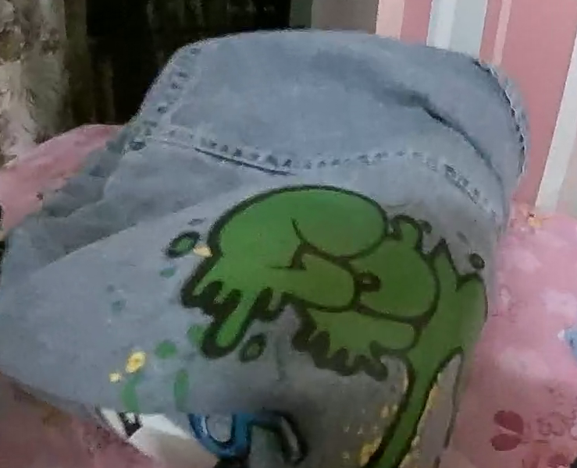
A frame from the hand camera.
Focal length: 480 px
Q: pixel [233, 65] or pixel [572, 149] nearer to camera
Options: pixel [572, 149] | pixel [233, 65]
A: pixel [233, 65]
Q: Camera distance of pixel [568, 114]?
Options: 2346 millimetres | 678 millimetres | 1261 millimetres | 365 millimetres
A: 678 millimetres
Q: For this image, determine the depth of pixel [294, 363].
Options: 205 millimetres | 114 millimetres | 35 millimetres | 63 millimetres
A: 114 millimetres
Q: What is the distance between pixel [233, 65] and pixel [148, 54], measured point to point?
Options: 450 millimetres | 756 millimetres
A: 450 millimetres
